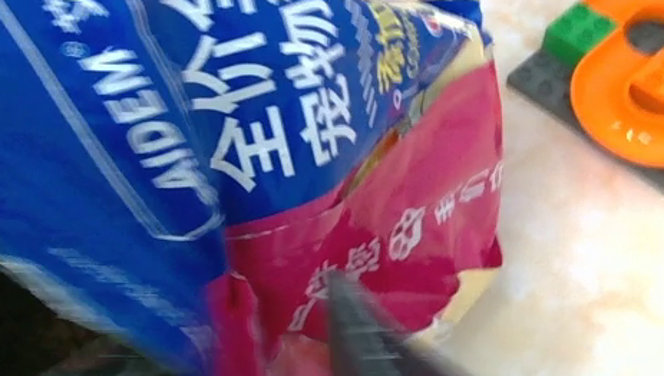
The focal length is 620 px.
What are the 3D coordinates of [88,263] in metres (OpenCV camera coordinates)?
(-0.037, 0.011, 0.091)

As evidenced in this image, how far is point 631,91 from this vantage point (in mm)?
385

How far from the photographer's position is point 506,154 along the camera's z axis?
1.307 ft

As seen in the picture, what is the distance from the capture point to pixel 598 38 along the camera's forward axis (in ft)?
1.317

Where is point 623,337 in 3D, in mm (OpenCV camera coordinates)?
(152, 79, 335)

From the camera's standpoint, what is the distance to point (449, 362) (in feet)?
1.102

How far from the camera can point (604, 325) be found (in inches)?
13.36

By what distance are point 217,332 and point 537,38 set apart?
1.302 ft

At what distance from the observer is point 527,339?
13.33 inches

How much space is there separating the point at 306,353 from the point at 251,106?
0.056 metres

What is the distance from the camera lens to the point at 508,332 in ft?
1.121

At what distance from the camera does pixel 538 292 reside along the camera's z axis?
13.84 inches

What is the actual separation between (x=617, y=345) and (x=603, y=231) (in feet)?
0.218

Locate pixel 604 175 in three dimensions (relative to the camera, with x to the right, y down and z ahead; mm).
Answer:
(162, -7, 385)

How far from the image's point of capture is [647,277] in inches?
13.79
